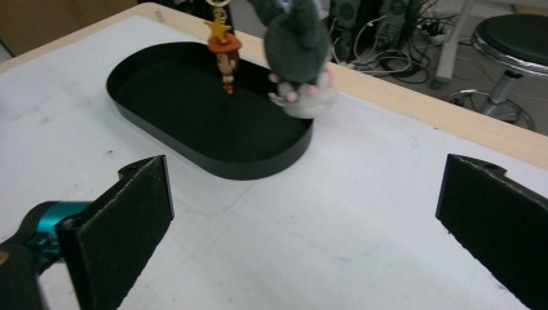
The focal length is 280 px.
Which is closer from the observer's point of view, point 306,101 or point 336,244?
point 336,244

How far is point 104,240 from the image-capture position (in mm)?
60

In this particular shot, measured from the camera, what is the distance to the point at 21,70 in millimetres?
452

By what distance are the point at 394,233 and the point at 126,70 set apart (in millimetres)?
406

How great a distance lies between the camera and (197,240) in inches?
9.81

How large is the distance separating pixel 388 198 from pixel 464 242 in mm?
197

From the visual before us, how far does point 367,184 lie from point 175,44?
345 millimetres

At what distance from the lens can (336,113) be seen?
354 millimetres

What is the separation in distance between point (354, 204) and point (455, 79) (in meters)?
1.485

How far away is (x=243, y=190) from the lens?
283 mm

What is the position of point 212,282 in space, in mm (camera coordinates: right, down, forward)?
(-49, 103, 226)

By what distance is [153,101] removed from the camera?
1.246ft

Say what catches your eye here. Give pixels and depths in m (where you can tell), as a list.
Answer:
- orange charm (226,53): 0.314 m
- grey plush toy (297,49): 0.242 m
- black oval tray (194,149)

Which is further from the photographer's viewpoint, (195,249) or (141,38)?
(141,38)

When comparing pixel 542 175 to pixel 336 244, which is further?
pixel 542 175

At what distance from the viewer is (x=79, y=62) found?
459mm

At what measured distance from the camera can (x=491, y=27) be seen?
86.5 centimetres

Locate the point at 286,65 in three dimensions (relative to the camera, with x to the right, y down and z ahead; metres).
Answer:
(0.011, -0.079, 0.249)
